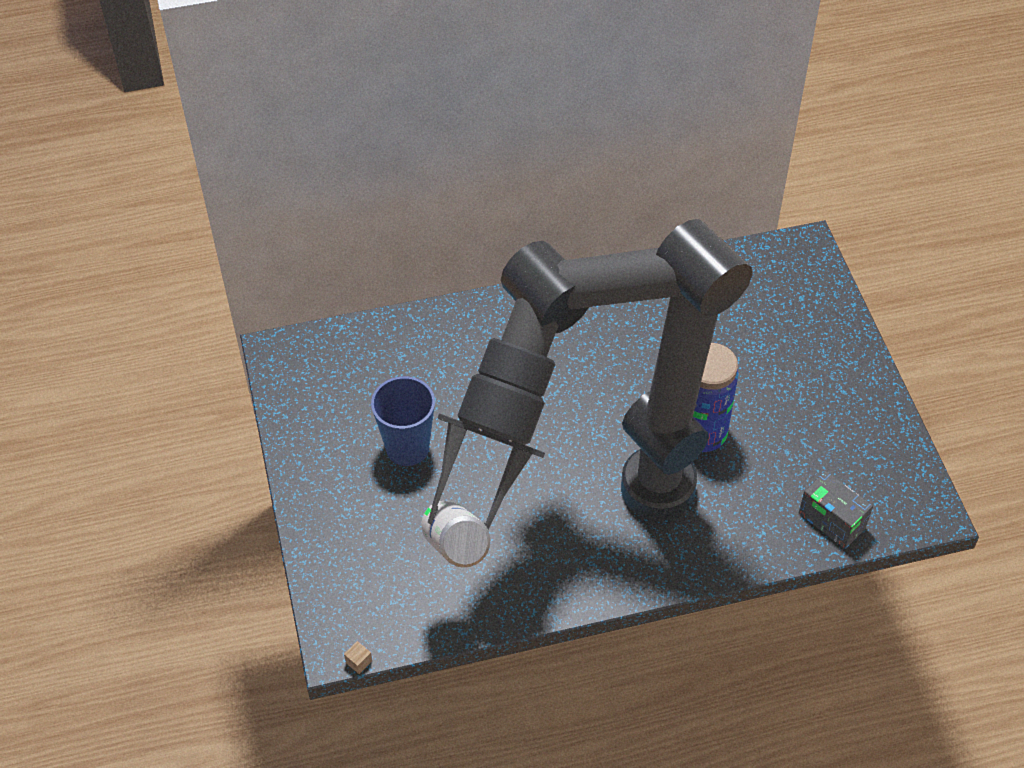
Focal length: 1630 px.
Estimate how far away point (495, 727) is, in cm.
250.9
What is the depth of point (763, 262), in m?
2.17
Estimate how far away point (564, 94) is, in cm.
212.0
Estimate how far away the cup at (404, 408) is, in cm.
200.9
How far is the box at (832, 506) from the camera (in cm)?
191.3
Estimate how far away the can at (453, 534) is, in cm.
163.0
